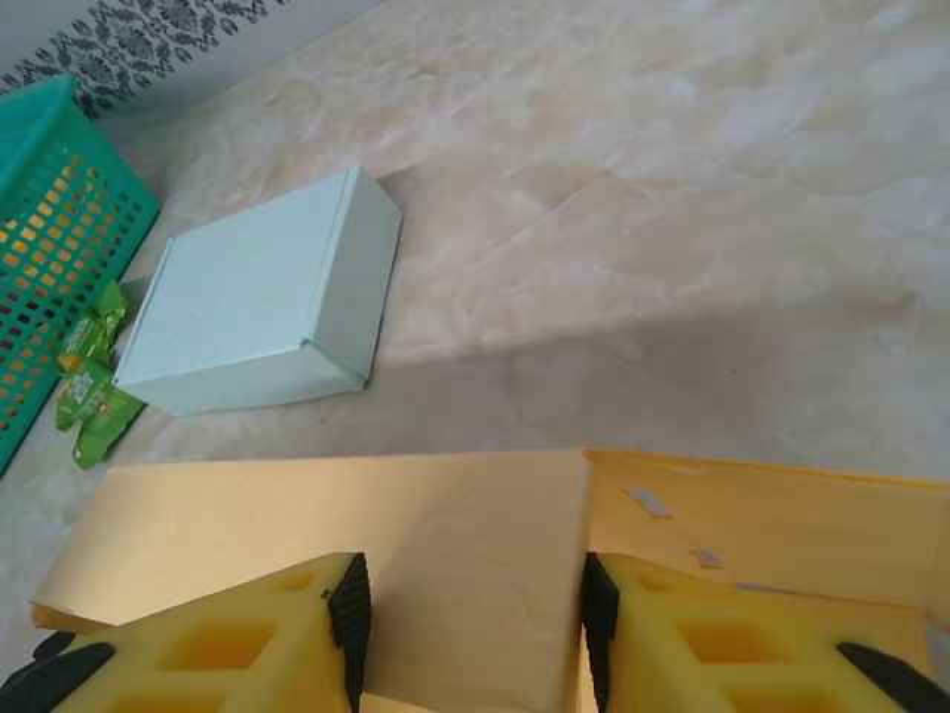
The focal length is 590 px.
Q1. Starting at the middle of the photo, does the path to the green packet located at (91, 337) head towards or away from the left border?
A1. towards

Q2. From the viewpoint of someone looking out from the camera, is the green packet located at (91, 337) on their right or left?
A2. left

